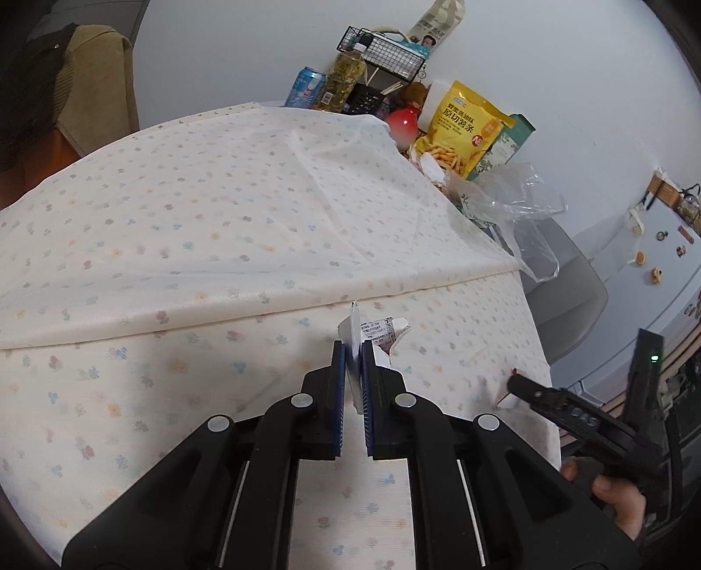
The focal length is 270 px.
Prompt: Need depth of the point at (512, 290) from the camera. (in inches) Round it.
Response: 17

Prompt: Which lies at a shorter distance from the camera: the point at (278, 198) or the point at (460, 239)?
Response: point at (278, 198)

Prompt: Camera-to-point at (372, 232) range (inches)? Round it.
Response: 12

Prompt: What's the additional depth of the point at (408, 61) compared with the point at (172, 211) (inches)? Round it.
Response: 16

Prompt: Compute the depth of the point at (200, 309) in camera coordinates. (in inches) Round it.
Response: 5

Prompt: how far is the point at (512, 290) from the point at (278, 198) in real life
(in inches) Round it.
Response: 17

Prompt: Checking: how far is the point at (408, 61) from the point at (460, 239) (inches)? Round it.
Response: 23

